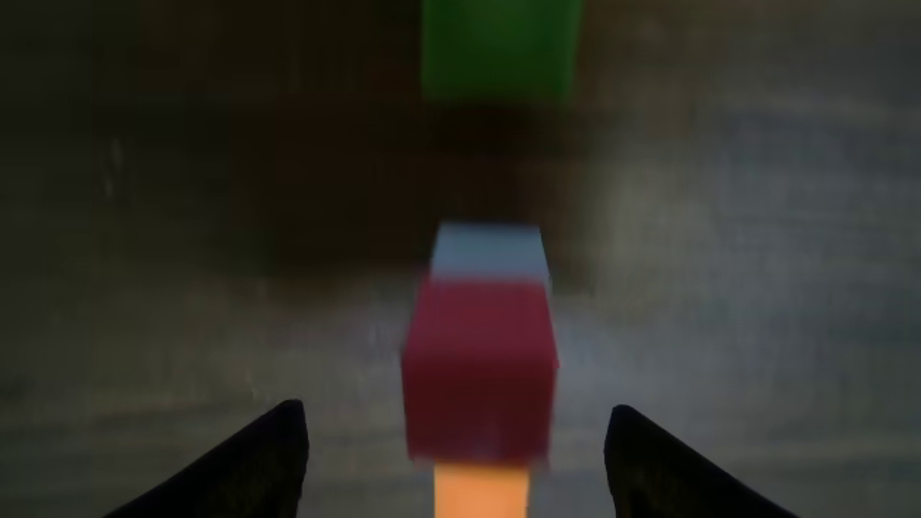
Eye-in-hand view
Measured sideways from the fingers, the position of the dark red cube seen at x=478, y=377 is 0.005 meters right.
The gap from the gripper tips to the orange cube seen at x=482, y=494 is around 0.037 meters.
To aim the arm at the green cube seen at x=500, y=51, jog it 0.007 meters right and 0.071 meters up.
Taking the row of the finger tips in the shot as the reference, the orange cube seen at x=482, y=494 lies below it.
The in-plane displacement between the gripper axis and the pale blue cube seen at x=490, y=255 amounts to 0.007 meters right and 0.028 meters up.
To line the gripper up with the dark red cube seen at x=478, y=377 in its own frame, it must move 0.025 meters up.
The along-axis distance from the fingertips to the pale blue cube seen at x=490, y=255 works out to 0.026 meters.
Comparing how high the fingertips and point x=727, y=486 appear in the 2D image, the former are higher.
